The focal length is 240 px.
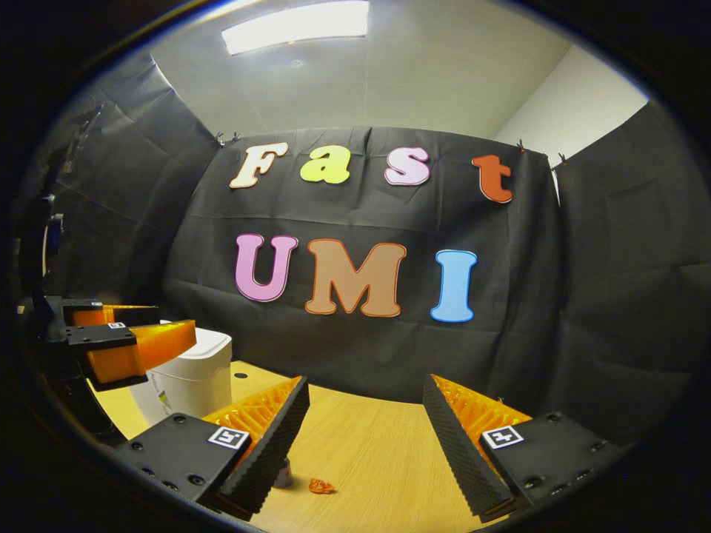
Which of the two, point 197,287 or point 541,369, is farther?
point 197,287

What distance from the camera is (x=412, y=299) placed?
81.4cm

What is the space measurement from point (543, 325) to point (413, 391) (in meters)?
0.565

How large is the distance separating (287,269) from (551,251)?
103.7 cm

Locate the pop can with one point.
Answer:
(282, 474)

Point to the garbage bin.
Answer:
(190, 374)

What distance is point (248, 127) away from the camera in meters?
1.752

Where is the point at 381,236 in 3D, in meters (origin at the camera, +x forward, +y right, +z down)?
(0.881, 0.093, -0.126)

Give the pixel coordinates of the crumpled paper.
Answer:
[321,485]

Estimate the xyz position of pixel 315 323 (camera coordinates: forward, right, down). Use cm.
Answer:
(85.6, -14.5, 23.3)

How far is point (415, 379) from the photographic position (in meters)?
0.746

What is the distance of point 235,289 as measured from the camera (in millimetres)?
913

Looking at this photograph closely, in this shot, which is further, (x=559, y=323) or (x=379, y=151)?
(x=379, y=151)

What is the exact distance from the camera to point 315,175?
0.990 meters

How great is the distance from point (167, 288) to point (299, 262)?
69.7cm

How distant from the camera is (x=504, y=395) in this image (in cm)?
66.9

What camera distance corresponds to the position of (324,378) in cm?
80.8

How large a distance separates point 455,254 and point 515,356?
0.490 m

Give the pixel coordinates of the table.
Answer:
(368,444)

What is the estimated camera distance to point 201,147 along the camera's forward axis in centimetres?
103.6

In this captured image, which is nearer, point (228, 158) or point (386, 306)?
point (386, 306)
